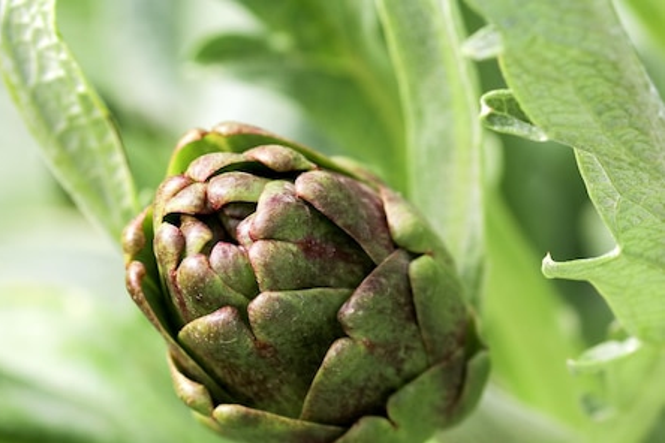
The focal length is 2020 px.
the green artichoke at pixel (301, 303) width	8.0 centimeters
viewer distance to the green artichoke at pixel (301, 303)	42.8 centimeters
